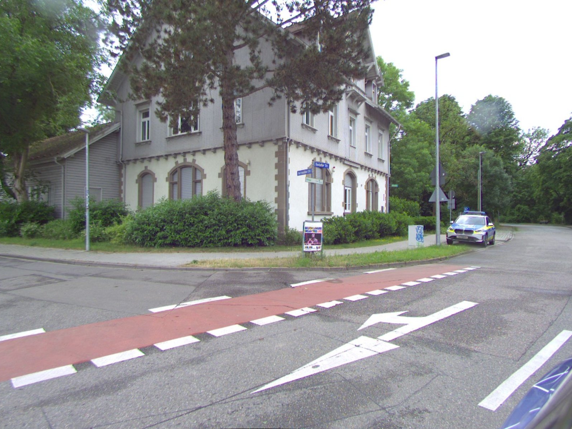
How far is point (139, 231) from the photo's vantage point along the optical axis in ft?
42.9

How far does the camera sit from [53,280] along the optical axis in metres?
8.04

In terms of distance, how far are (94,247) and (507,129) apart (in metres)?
62.0

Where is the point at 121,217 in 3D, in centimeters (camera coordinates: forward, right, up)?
(1479, -707, -12)

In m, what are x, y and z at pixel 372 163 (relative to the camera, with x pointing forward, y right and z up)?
(26.35, 6.23, 3.61)

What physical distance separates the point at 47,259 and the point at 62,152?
36.0 ft

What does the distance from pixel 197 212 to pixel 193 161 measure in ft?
21.8

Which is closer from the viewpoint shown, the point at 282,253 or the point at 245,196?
the point at 282,253

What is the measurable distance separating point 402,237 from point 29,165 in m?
24.3

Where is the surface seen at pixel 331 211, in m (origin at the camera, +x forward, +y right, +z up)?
(20.40, 2.54, 0.14)

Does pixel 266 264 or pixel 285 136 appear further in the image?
pixel 285 136

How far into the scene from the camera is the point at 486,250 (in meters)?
16.5

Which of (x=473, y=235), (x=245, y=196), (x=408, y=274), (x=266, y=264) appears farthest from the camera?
(x=473, y=235)

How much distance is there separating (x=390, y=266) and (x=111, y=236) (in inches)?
445

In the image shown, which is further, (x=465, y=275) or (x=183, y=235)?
(x=183, y=235)

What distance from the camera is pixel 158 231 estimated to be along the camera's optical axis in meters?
13.4

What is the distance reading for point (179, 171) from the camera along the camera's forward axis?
2007 cm

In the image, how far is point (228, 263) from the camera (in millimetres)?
9997

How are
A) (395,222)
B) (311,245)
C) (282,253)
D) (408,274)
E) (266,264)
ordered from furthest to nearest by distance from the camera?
(395,222)
(282,253)
(311,245)
(266,264)
(408,274)

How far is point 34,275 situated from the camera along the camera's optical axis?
8.62m

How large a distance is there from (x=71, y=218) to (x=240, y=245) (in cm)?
867

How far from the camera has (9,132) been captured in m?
18.4

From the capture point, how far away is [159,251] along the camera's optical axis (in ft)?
41.4
